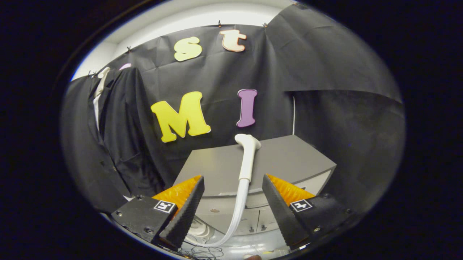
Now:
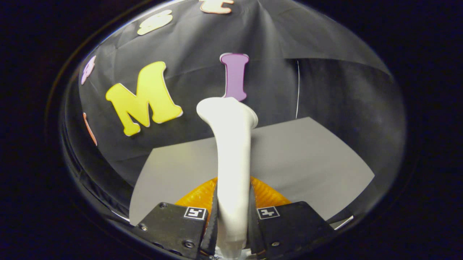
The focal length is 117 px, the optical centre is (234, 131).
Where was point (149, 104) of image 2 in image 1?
[187, 121]
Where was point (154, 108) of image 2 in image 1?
[191, 124]
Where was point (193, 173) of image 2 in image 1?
[225, 159]
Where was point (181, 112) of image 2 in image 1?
[209, 130]
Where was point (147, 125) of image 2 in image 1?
[183, 136]
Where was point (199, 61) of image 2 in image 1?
[224, 94]
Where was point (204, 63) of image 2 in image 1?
[227, 96]
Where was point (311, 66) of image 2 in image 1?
[301, 97]
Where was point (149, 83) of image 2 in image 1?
[190, 107]
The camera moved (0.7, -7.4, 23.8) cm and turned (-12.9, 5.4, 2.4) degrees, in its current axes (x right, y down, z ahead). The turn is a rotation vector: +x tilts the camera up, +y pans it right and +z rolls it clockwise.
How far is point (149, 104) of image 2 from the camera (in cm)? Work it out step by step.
In image 1: (187, 121)
Lens distortion: too large to triangulate
Estimated depth ≈ 41.4 cm
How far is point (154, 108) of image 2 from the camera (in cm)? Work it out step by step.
In image 1: (191, 124)
Lens distortion: too large to triangulate
Estimated depth ≈ 43.5 cm
